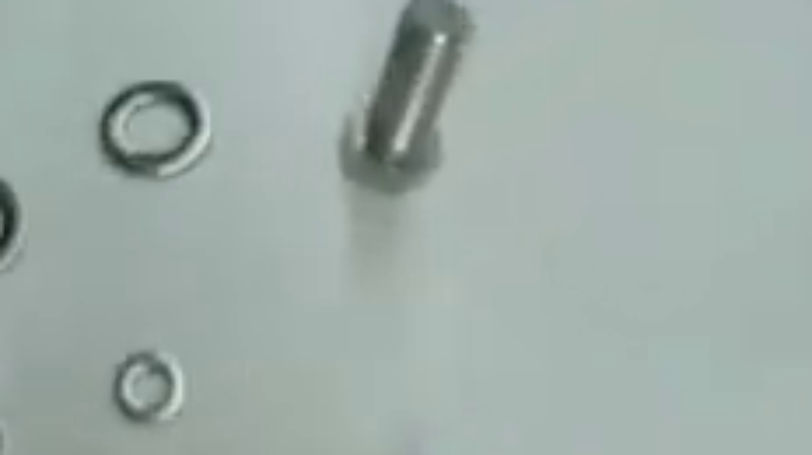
width check, the small metal washer @ (159, 92) vs 0.09 m: is it wider
Answer: No.
Can you tell how far the small metal washer @ (159, 92) is from the camera? Answer in meters. No need to be exact. Answer in a sentence.
Answer: The distance from the camera to the small metal washer @ (159, 92) comes out to 0.24 m.
